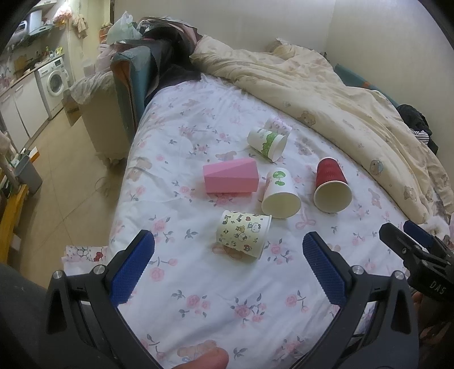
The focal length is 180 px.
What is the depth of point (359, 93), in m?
0.673
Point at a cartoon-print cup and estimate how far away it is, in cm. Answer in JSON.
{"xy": [243, 232], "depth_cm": 22.9}
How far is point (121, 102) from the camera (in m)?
0.426
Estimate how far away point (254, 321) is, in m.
0.186
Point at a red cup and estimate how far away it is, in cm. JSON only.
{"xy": [333, 196], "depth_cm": 31.1}
